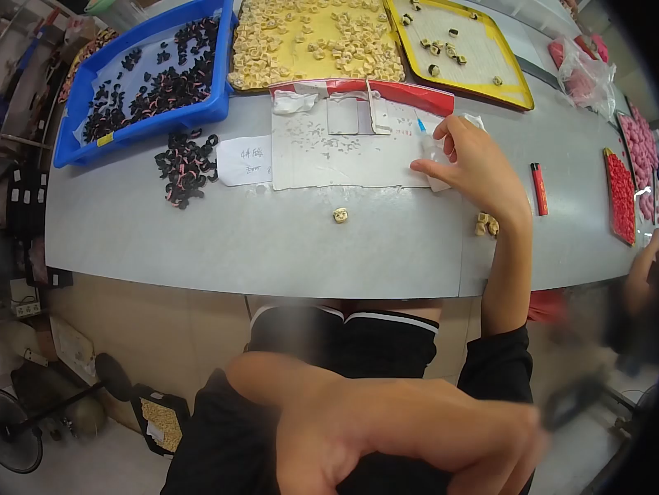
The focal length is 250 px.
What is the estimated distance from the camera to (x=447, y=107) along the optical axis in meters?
0.265

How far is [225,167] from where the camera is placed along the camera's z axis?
0.276 metres

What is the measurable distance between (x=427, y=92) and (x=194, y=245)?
356 millimetres

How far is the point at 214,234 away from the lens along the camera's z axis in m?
0.292

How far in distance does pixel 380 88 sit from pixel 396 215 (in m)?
0.156

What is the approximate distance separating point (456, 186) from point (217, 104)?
10.50 inches

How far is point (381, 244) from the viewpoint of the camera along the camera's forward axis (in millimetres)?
293

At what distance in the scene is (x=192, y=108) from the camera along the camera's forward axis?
225mm

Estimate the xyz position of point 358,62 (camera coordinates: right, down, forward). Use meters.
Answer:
(0.049, -0.249, 0.278)

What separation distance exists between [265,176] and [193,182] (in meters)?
0.095

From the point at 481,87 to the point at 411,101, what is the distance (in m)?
0.142

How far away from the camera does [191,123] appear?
26.4cm

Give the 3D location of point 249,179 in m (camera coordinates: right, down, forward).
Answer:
(-0.095, -0.083, 0.287)

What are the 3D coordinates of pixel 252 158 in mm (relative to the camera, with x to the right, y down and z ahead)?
(-91, -108, 284)

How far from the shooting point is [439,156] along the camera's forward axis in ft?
0.880

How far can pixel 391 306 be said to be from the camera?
0.452m

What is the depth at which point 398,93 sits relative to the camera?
10.23 inches
